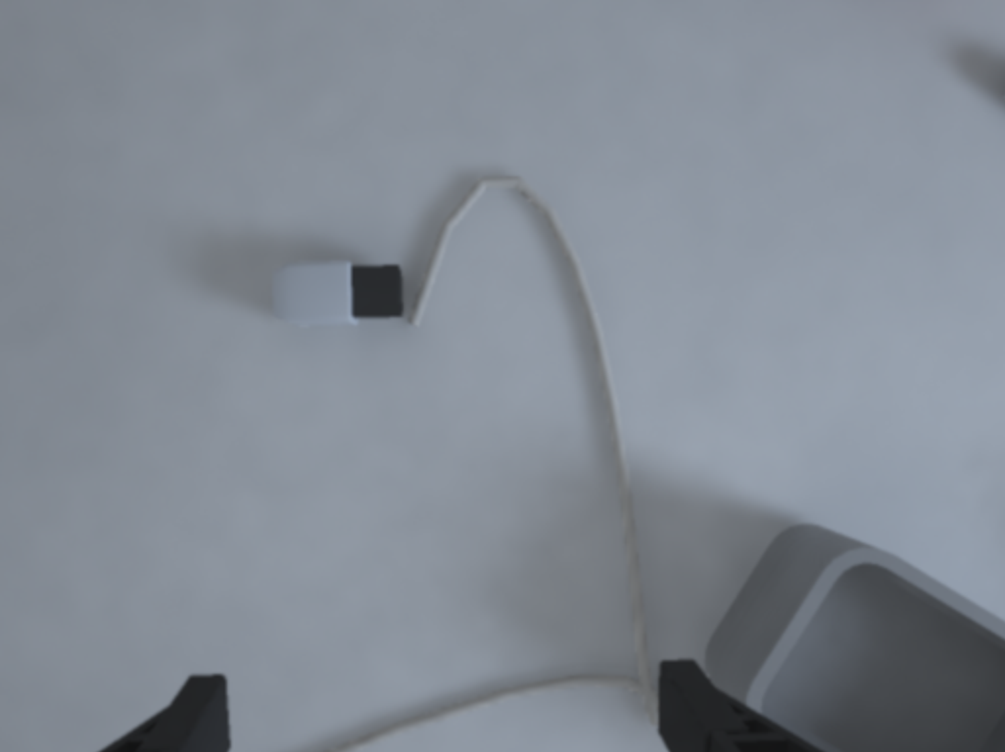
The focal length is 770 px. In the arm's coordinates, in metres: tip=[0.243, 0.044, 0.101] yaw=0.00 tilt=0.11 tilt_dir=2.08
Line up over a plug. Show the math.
Plug: pixel (335, 292)
Going straight down, the gripper lands at: (459, 569)
Offset right in the image ≈ -0.038 m
Offset up in the image ≈ 0.098 m
Image right, in the arm's axes = (cos(yaw), sin(yaw)) = (cos(0.00), sin(0.00)) = (1.000, 0.000)
Image up, in the arm's axes = (-sin(yaw), cos(yaw)) = (0.000, 1.000)
Move = offset right × image right + offset up × image up = -0.038 × (1.000, 0.000) + 0.098 × (0.000, 1.000) = (-0.038, 0.098) m
New position = tip + move = (0.243, 0.044) + (-0.038, 0.098) = (0.205, 0.142) m
Distance to move = √((-0.038)² + 0.098²) = 0.105 m
Lined up before the move (within 0.02 m)? 0.105 ≥ 0.02, so no
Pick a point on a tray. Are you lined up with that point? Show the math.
Tray: pixel (911, 688)
Going straight down, the gripper lands at: (459, 569)
Offset right in the image ≈ 0.160 m
Offset up in the image ≈ -0.045 m
Image right, in the arm's axes = (cos(yaw), sin(yaw)) = (cos(0.00), sin(0.00)) = (1.000, 0.000)
Image up, in the arm's axes = (-sin(yaw), cos(yaw)) = (0.000, 1.000)
Move = offset right × image right + offset up × image up = 0.160 × (1.000, 0.000) + (-0.045) × (0.000, 1.000) = (0.160, -0.045) m
New position = tip + move = (0.243, 0.044) + (0.160, -0.045) = (0.403, -0.001) m
Distance to move = √(0.160² + (-0.045)²) = 0.166 m
Lined up (within 0.02 m)? 0.166 ≥ 0.02, so no
